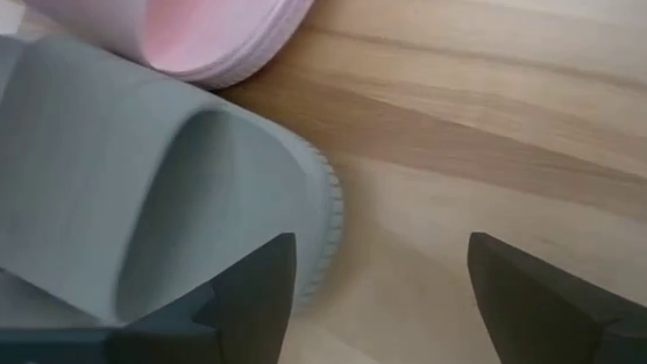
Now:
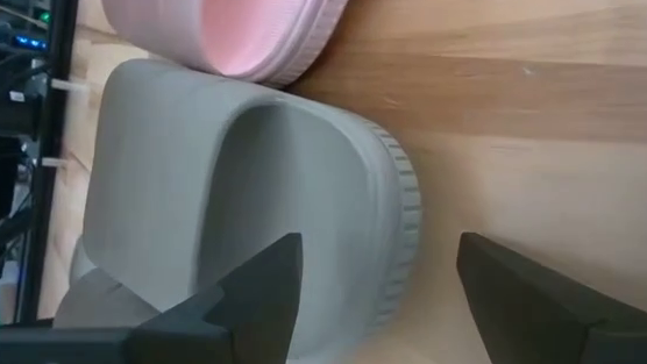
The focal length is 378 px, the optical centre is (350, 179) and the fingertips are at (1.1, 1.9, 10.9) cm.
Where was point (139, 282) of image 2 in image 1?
[44, 275]
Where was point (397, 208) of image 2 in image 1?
[327, 213]
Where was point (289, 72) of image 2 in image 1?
[225, 80]
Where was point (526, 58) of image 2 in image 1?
[425, 112]
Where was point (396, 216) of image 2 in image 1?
[326, 219]
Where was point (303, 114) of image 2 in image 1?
[246, 125]
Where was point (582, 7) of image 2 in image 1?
[465, 86]
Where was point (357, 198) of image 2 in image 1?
[298, 203]
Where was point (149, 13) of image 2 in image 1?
out of view
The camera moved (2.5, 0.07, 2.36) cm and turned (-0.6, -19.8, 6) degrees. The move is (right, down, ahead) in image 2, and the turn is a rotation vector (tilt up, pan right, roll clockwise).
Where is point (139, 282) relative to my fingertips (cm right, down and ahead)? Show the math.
In image 1: (44, 275)
Lens distortion: small
Without the rotation = (44, 275) rotated by (0.6, 19.8, -6) degrees = (227, 274)
Parallax in x = 227 - 139 = 88 px
Pixels from centre = 227 - 350 = -123 px
Depth = (focal length × move right - pixels from centre × move ahead) / parallax = (378 × 2.5 - (-123) × 2.36) / 88 = (945 - (-290.28)) / 88 = 1235.28 / 88 = 14.0 cm
Right of the camera = (x - centre x) × depth / focal length = (139 - 350) × 14.0 / 378 = -7.8 cm
Down from the camera = (y - centre y) × depth / focal length = (282 - 179) × 14.0 / 378 = 3.8 cm
From the fingertips = (right, down, depth) - fingertips = (-7.8, 3.8, 14.0) - (1.1, 1.9, 10.9) = (-8.9, 1.9, 3.1) cm
Is that point where the fingertips would close? no
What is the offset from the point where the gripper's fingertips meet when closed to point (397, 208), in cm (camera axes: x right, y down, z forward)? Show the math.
In image 1: (327, 213)
Lens distortion: small
Without the rotation = (327, 213) rotated by (0.6, 19.8, -6) degrees = (464, 206)
Parallax in x = 464 - 397 = 67 px
Pixels from centre = 464 - 350 = 114 px
Depth = (focal length × move right - pixels from centre × move ahead) / parallax = (378 × 2.5 - 114 × 2.36) / 67 = (945 - 269.04) / 67 = 675.96 / 67 = 10.1 cm
Right of the camera = (x - centre x) × depth / focal length = (397 - 350) × 10.1 / 378 = 1.3 cm
Down from the camera = (y - centre y) × depth / focal length = (208 - 179) × 10.1 / 378 = 0.8 cm
From the fingertips = (right, down, depth) - fingertips = (1.3, 0.8, 10.1) - (1.1, 1.9, 10.9) = (0.2, -1.1, -0.8) cm
Is that point where the fingertips would close? maybe
